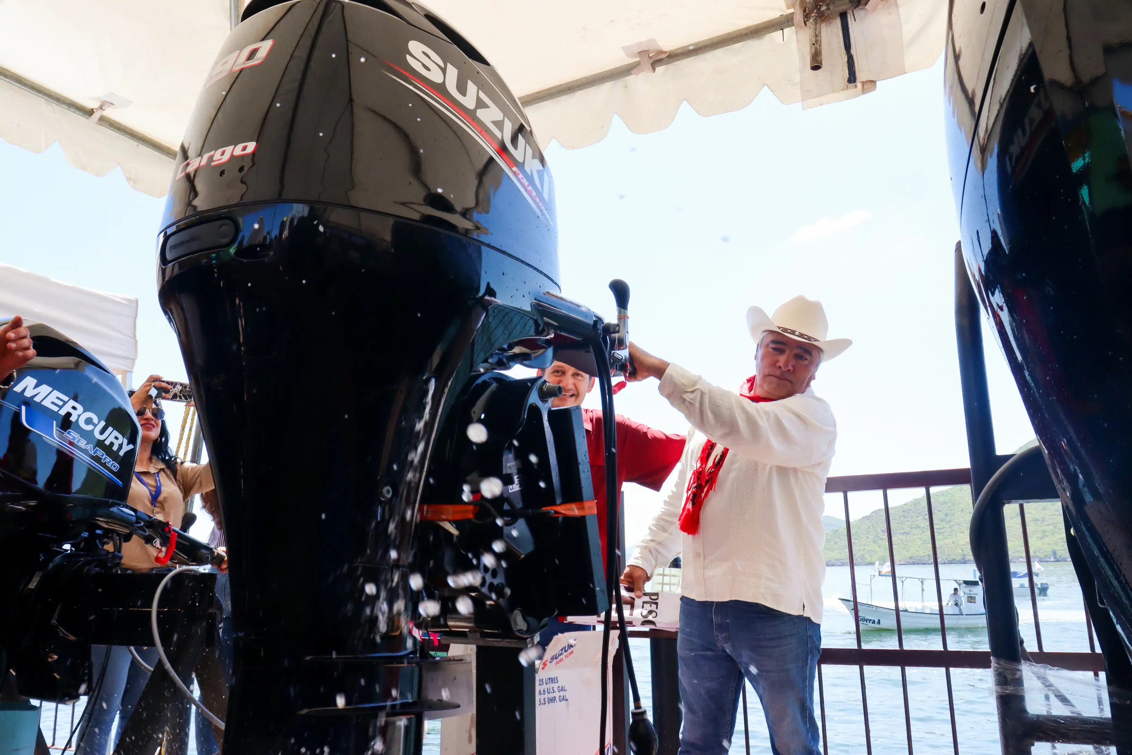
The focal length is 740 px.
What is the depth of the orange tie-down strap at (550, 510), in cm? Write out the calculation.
Edge pixels: (418, 514), (596, 507)
Physical size ~ 20.3 cm
Apparent size = sqrt((596 - 418)**2 + (514 - 507)**2) = 178 px
Depth = focal length * physical size / apparent size = 740 * 20.3 / 178 = 84.4 cm
